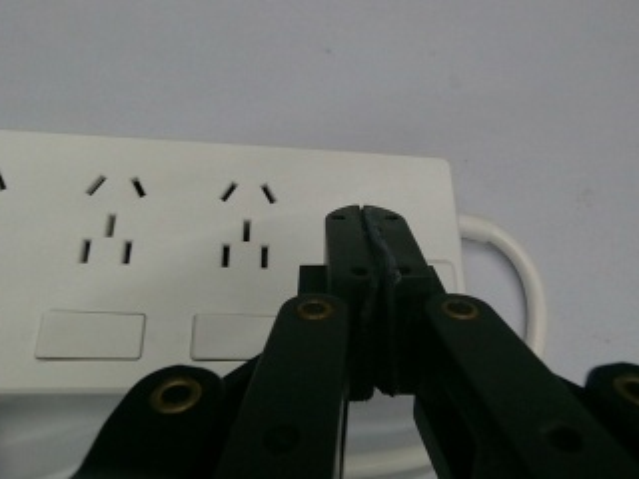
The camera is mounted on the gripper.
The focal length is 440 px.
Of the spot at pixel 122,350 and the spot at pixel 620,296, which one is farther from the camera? The spot at pixel 620,296
